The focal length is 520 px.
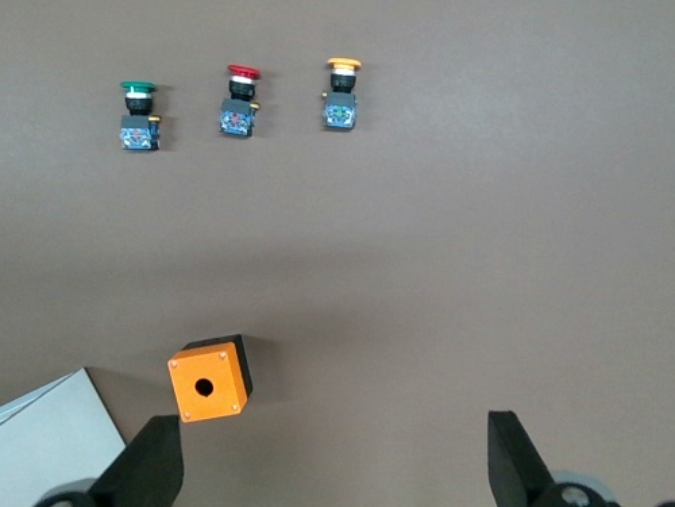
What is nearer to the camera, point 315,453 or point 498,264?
point 498,264

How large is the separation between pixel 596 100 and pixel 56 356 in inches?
29.09

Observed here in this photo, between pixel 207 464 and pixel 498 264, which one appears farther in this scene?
pixel 207 464

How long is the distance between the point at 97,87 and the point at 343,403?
0.491 metres

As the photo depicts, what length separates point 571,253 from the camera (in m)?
0.618

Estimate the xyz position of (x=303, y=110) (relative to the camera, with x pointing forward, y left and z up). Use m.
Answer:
(0.616, 0.040, 0.170)

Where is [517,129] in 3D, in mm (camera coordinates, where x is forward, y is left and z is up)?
(598, -213, 147)

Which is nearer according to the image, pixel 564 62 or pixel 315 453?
pixel 564 62

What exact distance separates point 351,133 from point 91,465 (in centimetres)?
49.2

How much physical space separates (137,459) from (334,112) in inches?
19.93

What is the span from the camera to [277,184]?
2.079 feet

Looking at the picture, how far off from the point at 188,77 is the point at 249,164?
0.406 ft

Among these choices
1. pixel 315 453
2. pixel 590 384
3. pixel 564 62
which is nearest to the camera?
pixel 564 62

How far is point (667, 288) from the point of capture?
61.5 cm

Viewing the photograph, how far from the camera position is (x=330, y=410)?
2.226 feet

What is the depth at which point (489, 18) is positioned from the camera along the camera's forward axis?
0.579 m

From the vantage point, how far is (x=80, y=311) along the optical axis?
0.681 meters

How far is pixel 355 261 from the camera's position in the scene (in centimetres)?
64.2

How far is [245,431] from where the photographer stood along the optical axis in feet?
2.273

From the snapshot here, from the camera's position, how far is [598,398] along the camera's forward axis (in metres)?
0.646

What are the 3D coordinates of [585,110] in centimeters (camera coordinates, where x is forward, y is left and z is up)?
(58.8, -29.1, 16.8)

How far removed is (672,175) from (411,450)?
0.469 metres

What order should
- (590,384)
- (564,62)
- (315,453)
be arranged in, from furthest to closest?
(315,453) > (590,384) > (564,62)
